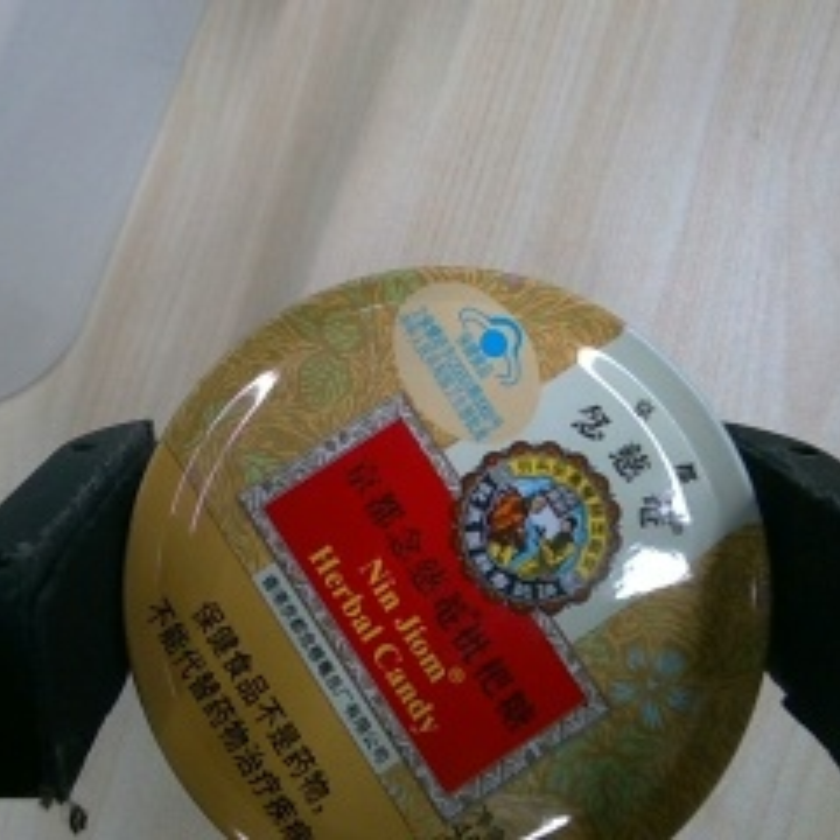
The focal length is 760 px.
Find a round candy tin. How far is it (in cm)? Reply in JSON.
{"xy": [449, 551], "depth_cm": 7.8}
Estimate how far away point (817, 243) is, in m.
0.172
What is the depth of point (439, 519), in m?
0.078
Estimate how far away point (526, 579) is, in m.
0.078
